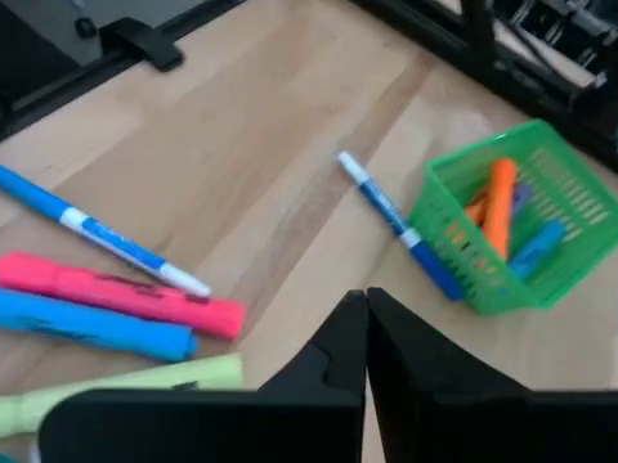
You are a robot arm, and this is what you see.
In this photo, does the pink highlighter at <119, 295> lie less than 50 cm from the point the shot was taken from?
yes
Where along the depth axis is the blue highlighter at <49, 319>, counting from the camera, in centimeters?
It's roughly 19.0 cm from the lens.
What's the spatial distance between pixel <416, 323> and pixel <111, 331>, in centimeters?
Around 16.5 cm, point to point.
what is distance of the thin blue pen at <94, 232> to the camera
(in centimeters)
Looks like 22.4 cm.
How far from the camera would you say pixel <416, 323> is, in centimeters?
Roughly 8.0 cm.
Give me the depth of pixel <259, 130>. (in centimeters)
It's roughly 30.7 cm from the lens.
